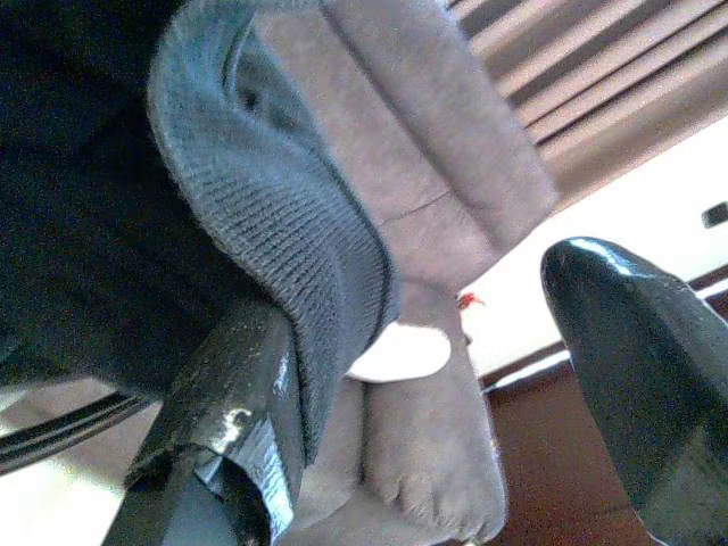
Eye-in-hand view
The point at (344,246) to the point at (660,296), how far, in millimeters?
64 millimeters

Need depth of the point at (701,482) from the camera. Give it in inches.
2.4 inches

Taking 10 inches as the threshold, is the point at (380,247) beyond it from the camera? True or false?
False

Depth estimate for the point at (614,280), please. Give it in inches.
3.0 inches

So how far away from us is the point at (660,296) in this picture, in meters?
0.070 meters

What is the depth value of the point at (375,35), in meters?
0.884 meters

